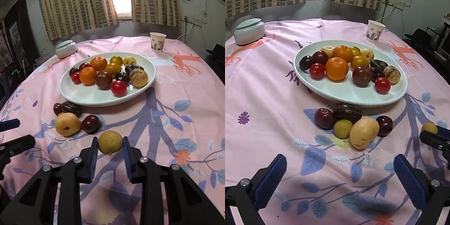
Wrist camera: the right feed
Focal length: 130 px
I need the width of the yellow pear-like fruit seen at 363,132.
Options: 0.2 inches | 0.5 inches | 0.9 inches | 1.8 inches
1.8 inches
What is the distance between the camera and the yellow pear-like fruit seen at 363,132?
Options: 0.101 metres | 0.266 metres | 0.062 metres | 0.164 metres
0.164 metres
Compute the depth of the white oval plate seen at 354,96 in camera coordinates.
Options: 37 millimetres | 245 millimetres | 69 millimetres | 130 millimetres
245 millimetres
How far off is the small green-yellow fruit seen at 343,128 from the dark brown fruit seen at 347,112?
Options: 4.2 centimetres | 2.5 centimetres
2.5 centimetres
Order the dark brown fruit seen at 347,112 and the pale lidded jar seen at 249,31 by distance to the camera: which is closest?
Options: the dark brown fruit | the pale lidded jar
the dark brown fruit
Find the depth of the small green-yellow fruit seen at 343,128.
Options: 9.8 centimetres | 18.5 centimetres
18.5 centimetres
